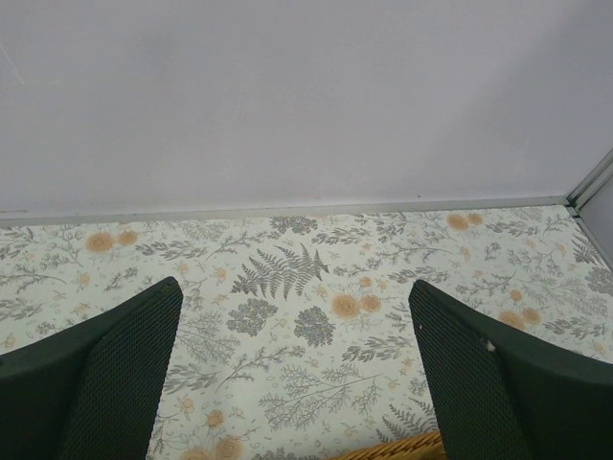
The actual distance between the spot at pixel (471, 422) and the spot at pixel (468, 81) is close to 59.2 cm.
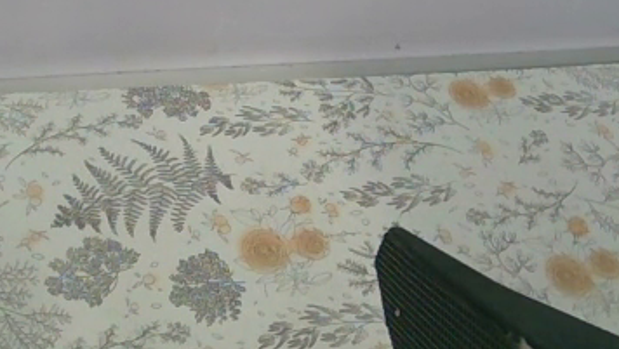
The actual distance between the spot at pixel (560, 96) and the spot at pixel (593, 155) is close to 7.4 cm.
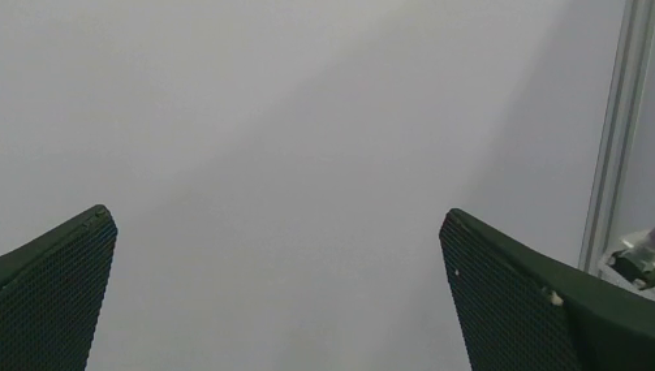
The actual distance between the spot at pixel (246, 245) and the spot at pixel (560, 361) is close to 57.8 cm.
